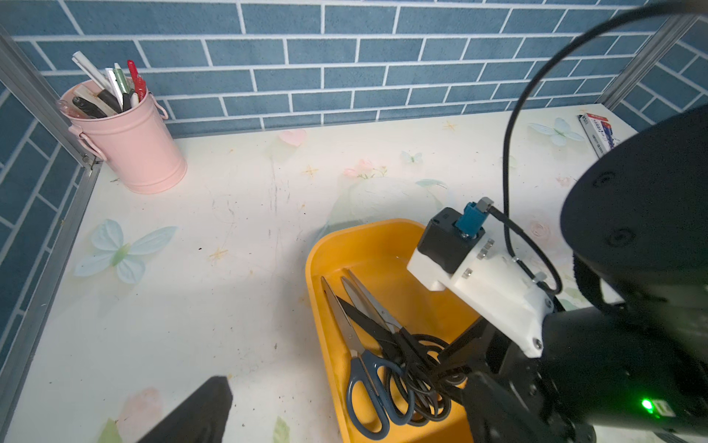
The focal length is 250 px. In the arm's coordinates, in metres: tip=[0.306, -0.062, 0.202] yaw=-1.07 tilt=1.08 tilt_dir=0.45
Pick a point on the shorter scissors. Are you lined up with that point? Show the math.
Shorter scissors: pixel (367, 363)
Going straight down, the gripper lands at: (331, 401)
Gap right in the image ≈ 0.037 m
Gap up in the image ≈ 0.033 m
Image right, in the arm's axes = (cos(yaw), sin(yaw)) = (cos(-1.07), sin(-1.07)) = (0.480, -0.877)
Image up, in the arm's axes = (-sin(yaw), cos(yaw)) = (0.877, 0.480)
Move = gap right * image right + gap up * image up = 0.037 * (0.480, -0.877) + 0.033 * (0.877, 0.480) = (0.047, -0.017) m
Goal = tip + move = (0.306, -0.062) + (0.047, -0.017) = (0.353, -0.079) m
Distance to move = sqrt(0.047^2 + (-0.017)^2) = 0.050 m
Lined up (within 0.02 m)? 0.050 >= 0.02, so no
